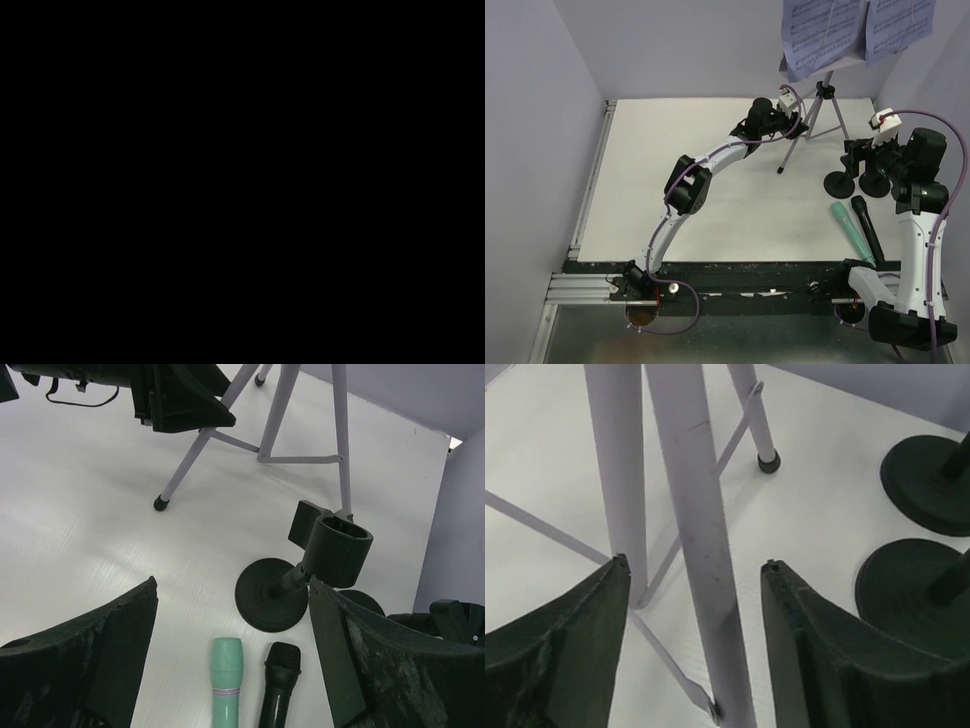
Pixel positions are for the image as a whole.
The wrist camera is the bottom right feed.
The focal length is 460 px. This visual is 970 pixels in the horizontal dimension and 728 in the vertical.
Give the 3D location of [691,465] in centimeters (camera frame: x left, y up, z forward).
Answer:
(0.9, 2.0, 11.3)

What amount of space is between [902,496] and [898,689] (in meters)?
0.38

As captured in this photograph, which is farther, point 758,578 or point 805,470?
point 805,470

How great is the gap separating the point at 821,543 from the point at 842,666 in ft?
1.02

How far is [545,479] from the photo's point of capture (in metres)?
0.37

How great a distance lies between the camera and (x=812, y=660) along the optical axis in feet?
0.25

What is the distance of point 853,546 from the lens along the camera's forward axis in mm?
375

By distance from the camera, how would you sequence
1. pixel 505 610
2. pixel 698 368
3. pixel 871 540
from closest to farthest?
1. pixel 698 368
2. pixel 505 610
3. pixel 871 540

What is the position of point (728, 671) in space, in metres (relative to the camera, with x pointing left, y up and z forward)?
(0.000, -0.039, 0.147)

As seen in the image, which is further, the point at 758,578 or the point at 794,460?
the point at 794,460

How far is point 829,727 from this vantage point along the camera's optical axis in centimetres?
6.6

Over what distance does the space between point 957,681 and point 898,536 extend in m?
0.37

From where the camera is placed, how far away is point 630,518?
0.21 m

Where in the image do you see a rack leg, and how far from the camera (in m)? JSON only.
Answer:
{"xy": [692, 497], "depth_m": 0.117}

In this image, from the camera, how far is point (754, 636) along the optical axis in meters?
0.32

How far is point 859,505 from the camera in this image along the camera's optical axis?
0.40 m

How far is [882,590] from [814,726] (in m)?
0.28

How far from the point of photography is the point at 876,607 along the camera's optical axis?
33.6 cm
